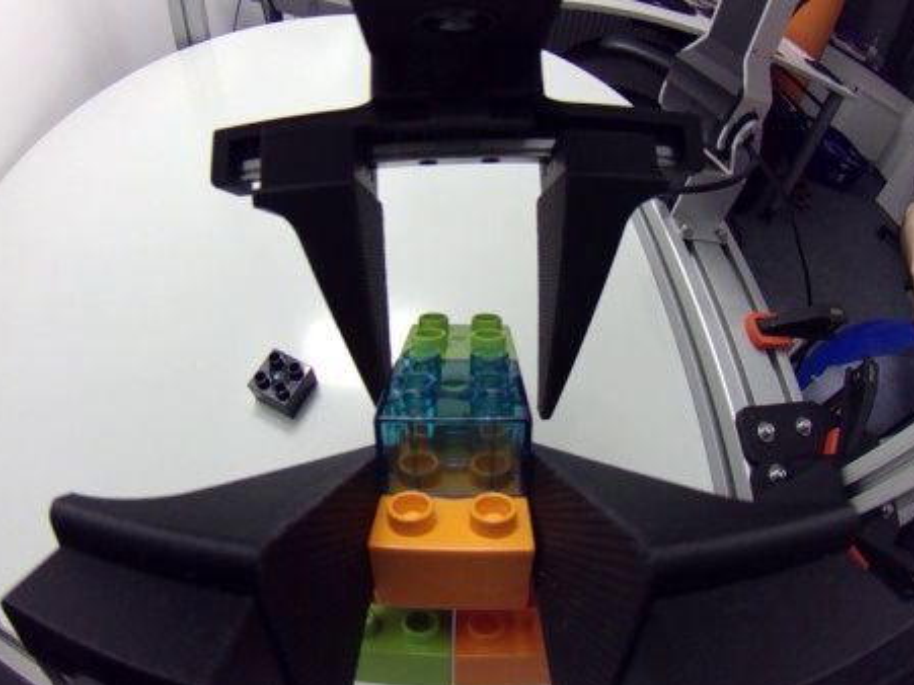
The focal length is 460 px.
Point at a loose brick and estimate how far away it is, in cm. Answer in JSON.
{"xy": [284, 379], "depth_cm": 27.3}
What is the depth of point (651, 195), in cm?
11.7
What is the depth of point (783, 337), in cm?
27.9
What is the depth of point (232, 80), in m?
0.54
